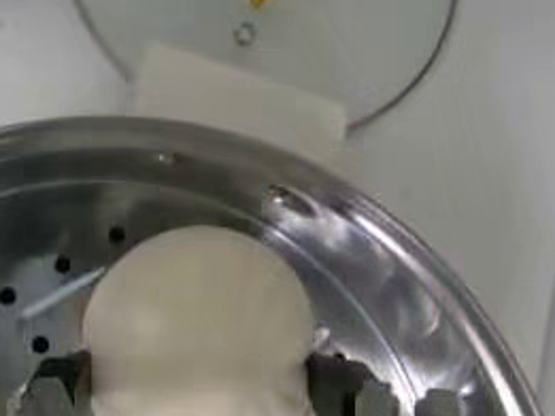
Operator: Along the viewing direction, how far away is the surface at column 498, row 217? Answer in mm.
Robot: roughly 524 millimeters
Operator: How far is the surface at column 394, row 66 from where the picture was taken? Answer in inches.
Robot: roughly 20.5 inches
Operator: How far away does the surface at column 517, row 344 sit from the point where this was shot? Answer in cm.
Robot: roughly 50.8 centimeters
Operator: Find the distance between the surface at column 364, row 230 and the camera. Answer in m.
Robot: roughly 0.246 meters
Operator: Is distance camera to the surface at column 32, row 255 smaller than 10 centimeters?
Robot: no
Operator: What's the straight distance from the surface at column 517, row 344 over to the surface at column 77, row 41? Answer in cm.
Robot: roughly 36.0 centimeters
